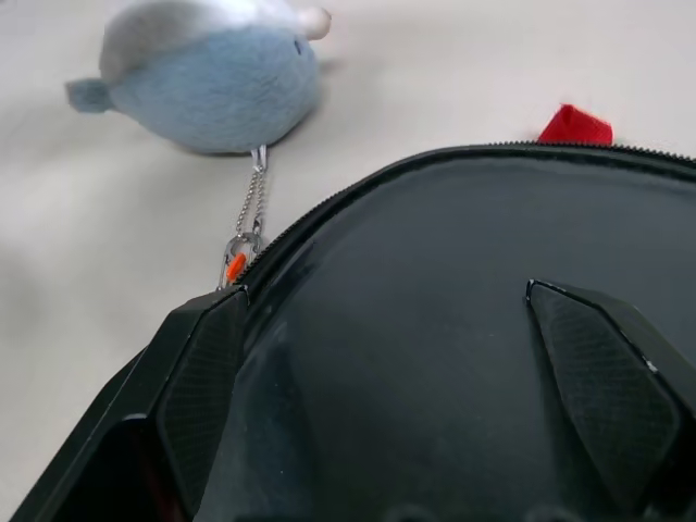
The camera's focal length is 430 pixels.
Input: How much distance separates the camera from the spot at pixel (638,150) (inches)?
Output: 4.9 in
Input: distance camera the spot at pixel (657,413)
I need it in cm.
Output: 6.2 cm
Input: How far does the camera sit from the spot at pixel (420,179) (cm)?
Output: 13.2 cm
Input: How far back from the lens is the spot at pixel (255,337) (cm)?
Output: 10.7 cm
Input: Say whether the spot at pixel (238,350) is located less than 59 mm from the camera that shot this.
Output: No
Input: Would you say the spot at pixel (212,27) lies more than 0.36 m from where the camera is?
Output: No
